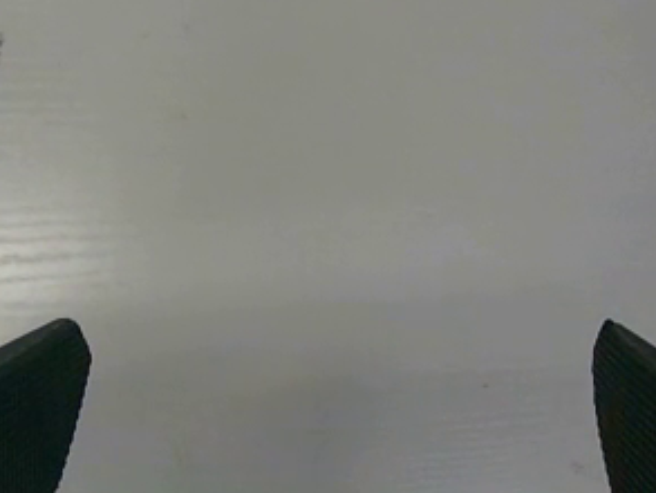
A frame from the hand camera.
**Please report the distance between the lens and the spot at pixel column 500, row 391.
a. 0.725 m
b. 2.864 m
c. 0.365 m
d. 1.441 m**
c

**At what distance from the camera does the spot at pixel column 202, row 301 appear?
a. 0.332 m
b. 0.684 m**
a

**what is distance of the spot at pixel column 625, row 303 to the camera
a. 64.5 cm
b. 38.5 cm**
b

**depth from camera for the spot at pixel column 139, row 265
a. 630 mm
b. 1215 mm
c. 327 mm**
c

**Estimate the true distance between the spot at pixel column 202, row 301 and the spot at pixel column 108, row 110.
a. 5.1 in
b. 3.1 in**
b

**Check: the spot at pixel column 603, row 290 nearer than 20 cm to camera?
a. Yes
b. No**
b

